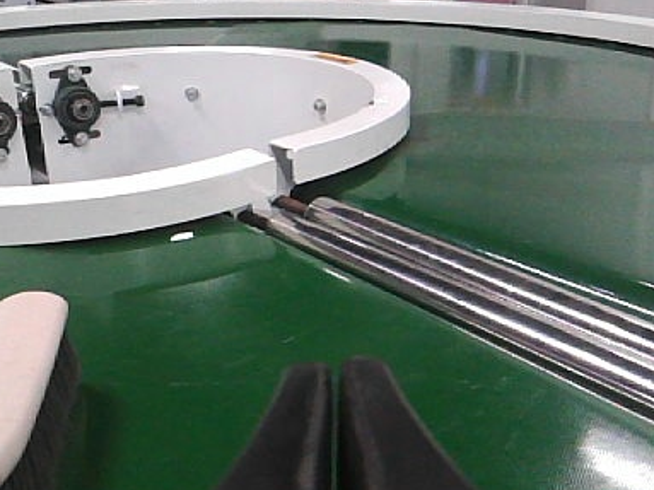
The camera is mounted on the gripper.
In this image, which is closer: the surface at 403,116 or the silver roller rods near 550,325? the silver roller rods near 550,325
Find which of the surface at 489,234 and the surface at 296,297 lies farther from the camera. the surface at 489,234
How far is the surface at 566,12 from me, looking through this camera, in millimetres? approx. 1422 mm
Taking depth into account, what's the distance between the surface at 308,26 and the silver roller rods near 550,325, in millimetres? approx. 1192 mm
